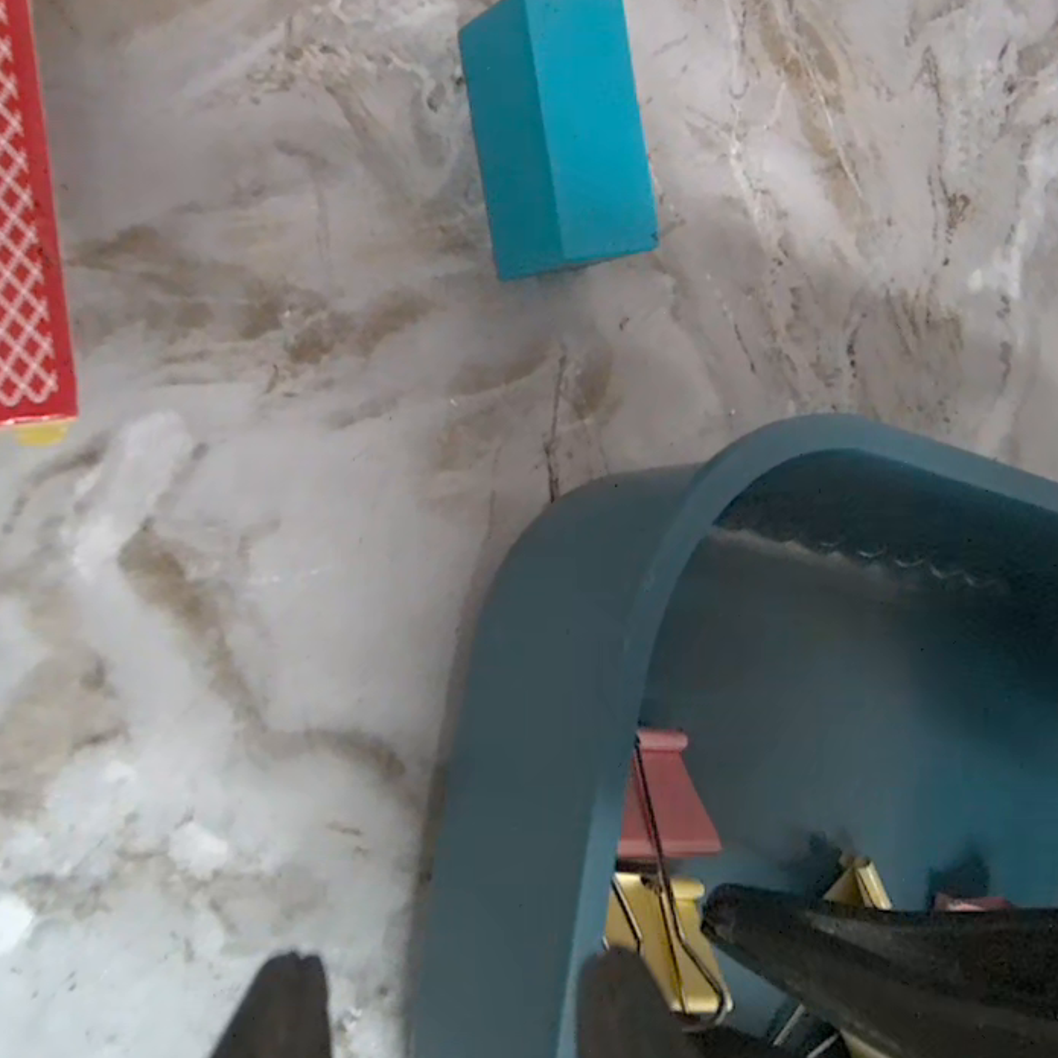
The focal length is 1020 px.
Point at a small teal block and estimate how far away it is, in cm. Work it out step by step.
Pixel: (550, 76)
Edge pixels: (476, 139), (638, 112)
Size in the image = √((638 - 476)² + (139 - 112)²) = 164 px
Actual size ≈ 3.3 cm
Depth = focal length × actual size / size in the image = 1020 × 3.3 / 164 = 20.5 cm
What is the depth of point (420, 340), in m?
0.21
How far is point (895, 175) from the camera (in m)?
0.29
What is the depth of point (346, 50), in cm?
20.4
